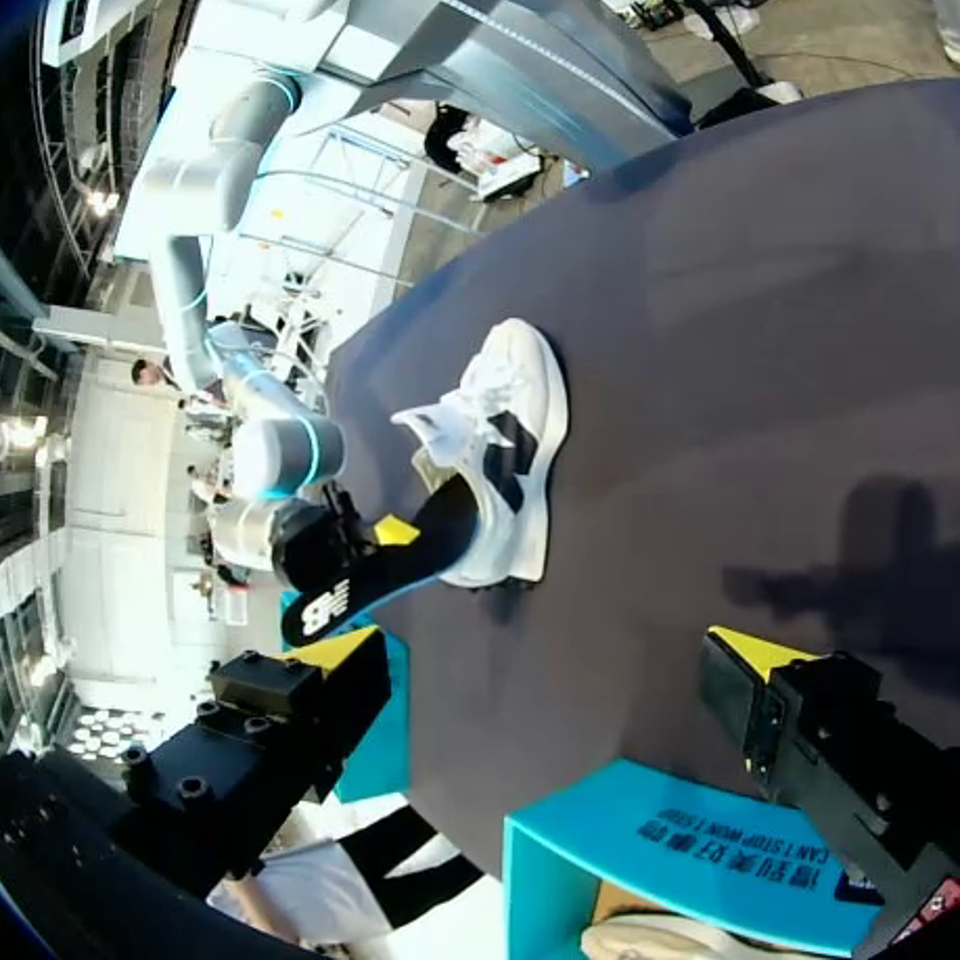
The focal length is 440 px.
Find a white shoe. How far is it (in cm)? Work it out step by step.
Position in the image: (496, 427)
Opposite edges: (468, 367), (532, 581)
Apparent span = sqrt((532 - 468)^2 + (581 - 367)^2) = 223 px
Real span ≈ 22.8 cm
Distance = focal length * real span / apparent span = 440 * 22.8 / 223 = 45.0 cm
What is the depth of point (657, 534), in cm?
36.4
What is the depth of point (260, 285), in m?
3.763
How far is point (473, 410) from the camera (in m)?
0.414
